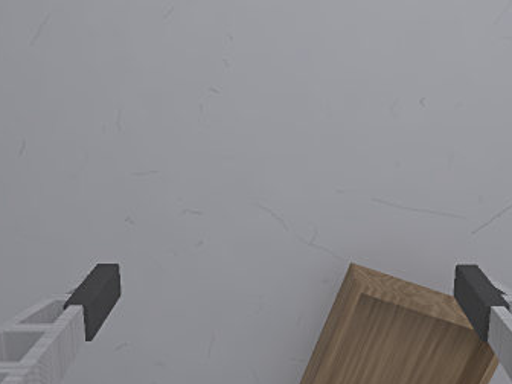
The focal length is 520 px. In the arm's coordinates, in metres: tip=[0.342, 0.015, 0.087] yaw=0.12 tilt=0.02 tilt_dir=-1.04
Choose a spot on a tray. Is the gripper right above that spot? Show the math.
Tray: at (390, 375)
Where the gripper would land: (287, 174)
Error right in the picture ≈ 0.060 m
Error up in the picture ≈ -0.116 m
Picture right, in the arm's axes = (cos(yaw), sin(yaw)) = (cos(0.12), sin(0.12)) = (0.993, 0.120)
Picture up, in the arm's axes = (-sin(yaw), cos(yaw)) = (-0.120, 0.993)
Move = error right × picture right + error up × picture up = 0.060 × (0.993, 0.120) + (-0.116) × (-0.120, 0.993) = (0.073, -0.108) m
New position = tip + move = (0.342, 0.015) + (0.073, -0.108) = (0.415, -0.093) m
Length of the move = √(0.073² + (-0.108)²) = 0.130 m
Lined up (within 0.02 m)? 0.130 ≥ 0.02, so no
